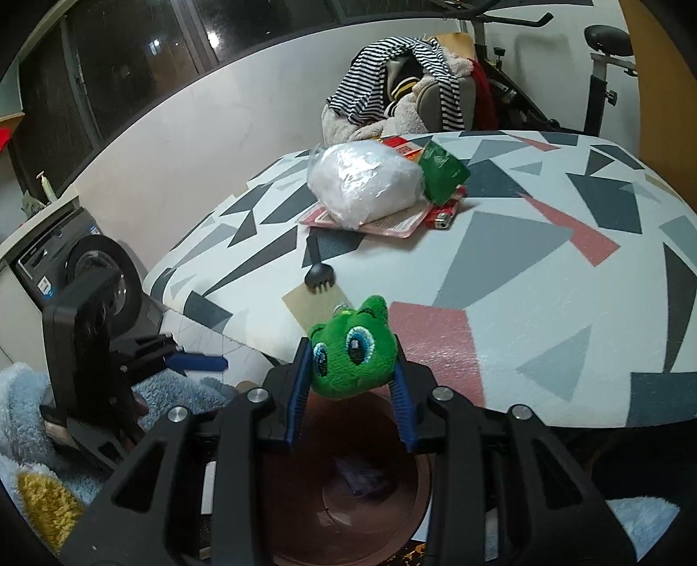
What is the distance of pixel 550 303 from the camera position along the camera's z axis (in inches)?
5.73

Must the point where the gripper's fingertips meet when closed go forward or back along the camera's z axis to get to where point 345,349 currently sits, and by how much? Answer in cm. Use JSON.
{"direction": "back", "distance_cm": 2.8}

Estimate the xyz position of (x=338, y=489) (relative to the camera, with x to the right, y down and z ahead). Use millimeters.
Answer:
(-20, 401, 394)

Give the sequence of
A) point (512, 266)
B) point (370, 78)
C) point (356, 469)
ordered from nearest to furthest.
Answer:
point (512, 266) → point (356, 469) → point (370, 78)

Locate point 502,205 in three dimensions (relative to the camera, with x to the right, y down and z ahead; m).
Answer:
(0.164, -0.079, 0.246)

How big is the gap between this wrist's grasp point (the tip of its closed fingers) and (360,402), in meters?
0.251

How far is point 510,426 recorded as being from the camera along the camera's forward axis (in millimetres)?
59

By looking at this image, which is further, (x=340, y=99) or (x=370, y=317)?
(x=340, y=99)

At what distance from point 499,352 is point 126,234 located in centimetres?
157.4

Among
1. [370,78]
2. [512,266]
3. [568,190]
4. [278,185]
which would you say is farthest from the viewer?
[370,78]

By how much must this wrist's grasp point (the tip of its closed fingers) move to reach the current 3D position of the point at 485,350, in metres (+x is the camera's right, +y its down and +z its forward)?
(0.082, 0.007, 0.015)

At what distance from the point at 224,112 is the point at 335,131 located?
527 mm

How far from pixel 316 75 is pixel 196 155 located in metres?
0.669

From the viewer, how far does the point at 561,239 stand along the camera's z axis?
18.1 centimetres

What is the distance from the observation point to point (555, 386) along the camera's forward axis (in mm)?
108

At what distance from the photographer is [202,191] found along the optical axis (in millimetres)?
1109

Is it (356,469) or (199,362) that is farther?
(356,469)

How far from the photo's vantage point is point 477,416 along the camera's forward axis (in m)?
0.066

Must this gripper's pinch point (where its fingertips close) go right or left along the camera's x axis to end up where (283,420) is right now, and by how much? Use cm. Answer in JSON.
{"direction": "left", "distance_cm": 2.0}

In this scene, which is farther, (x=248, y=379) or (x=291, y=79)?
(x=291, y=79)

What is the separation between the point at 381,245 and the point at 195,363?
0.209 m

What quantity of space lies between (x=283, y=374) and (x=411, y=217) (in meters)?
0.209

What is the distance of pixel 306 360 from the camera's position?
0.327 ft

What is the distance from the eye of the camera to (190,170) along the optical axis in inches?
40.44

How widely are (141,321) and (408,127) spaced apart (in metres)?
1.482

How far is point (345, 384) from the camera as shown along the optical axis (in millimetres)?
96

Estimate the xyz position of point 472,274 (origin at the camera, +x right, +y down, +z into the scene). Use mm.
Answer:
(95, -4, 192)
